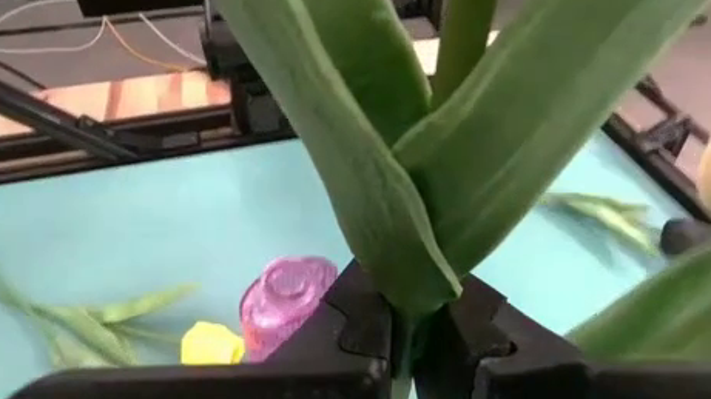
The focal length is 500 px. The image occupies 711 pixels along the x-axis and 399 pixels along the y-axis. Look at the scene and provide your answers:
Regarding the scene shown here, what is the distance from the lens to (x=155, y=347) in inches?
14.60

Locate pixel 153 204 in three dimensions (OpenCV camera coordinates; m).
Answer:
(-0.190, 0.004, 0.472)

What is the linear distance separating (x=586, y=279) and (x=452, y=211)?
38.0 cm

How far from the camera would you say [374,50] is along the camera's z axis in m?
0.087

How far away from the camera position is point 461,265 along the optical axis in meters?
0.087

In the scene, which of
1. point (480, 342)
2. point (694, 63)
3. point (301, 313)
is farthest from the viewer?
point (694, 63)

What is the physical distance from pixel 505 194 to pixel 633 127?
1.733ft

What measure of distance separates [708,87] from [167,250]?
8.391 feet

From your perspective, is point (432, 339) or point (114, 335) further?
point (114, 335)

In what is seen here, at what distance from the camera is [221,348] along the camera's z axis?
1.133 feet

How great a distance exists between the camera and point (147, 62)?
2324 millimetres

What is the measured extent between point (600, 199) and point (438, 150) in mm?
441

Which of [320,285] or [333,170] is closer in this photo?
[333,170]

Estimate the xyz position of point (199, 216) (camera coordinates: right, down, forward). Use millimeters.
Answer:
(-143, 15, 462)

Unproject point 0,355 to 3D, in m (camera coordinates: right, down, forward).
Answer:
(-0.257, 0.113, 0.367)

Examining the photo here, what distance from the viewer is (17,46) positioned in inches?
96.10

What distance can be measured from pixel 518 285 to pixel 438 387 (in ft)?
1.170

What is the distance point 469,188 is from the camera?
80 mm

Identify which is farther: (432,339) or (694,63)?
(694,63)

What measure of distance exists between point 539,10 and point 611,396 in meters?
0.054

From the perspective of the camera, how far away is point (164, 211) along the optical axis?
0.466 metres

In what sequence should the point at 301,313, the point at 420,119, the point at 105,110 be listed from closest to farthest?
the point at 420,119 → the point at 301,313 → the point at 105,110

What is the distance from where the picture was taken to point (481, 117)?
7.6 cm
